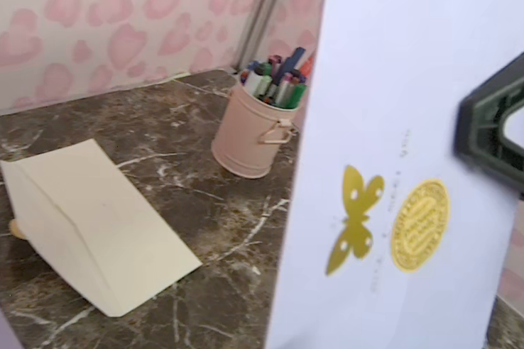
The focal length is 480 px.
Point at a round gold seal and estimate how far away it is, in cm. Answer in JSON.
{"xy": [420, 223], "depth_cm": 13.5}
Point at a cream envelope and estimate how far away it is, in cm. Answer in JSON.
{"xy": [89, 220], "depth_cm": 52.2}
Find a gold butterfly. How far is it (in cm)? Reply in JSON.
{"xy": [358, 200], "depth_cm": 11.8}
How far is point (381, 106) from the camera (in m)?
0.12
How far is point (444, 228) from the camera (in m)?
0.14
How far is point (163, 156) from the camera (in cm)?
65.4
